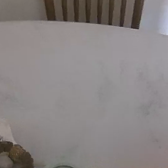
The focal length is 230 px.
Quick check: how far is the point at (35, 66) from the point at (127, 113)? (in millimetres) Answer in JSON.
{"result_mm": 160}

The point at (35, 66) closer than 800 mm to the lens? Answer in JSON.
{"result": true}

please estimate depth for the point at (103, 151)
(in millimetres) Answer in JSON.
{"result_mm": 246}

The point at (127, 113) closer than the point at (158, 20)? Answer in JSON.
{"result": true}

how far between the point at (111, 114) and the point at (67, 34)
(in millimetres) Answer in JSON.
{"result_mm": 195}

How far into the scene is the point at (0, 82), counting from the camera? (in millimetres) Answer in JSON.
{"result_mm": 325}

